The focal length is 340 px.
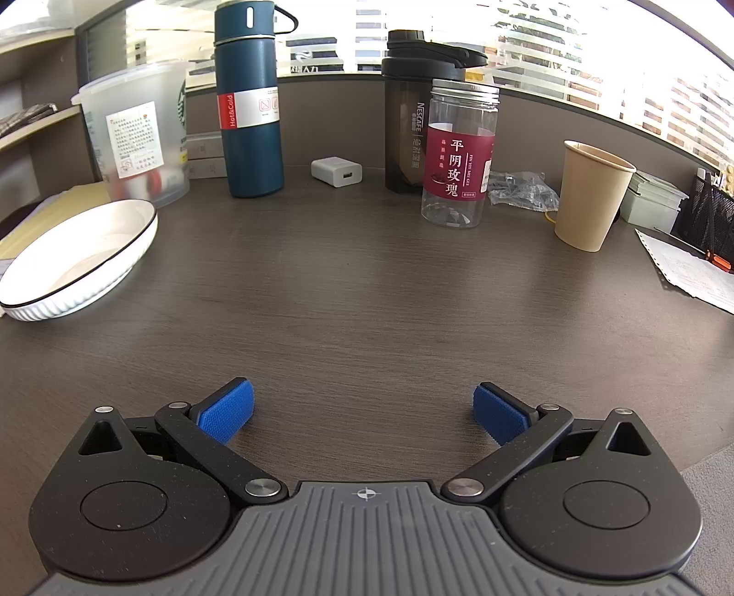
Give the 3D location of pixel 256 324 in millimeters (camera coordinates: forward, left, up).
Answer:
(199, 67, -10)

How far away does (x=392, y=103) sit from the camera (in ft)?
1.02

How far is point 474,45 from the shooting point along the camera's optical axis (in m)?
0.33

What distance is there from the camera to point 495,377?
170mm

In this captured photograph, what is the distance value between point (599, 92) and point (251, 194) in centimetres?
47.8

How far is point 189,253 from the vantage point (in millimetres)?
268

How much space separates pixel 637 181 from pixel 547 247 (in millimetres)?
233

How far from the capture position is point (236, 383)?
0.413 feet

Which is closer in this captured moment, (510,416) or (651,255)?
(510,416)

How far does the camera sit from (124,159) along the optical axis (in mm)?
292

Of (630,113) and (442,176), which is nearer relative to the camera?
(442,176)

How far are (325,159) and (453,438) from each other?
0.36m

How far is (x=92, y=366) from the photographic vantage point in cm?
16.4

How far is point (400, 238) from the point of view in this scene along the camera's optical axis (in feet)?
0.94

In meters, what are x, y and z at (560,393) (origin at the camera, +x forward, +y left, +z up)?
(0.159, -0.103, -0.046)

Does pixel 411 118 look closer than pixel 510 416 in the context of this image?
No

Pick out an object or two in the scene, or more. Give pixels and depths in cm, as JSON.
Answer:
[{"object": "white bowl", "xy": [78, 262], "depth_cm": 25.8}, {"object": "plastic cup", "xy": [138, 138], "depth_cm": 28.6}, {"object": "dark wooden desk", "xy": [367, 294], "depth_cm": 22.5}]

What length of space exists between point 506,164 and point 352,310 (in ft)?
1.12
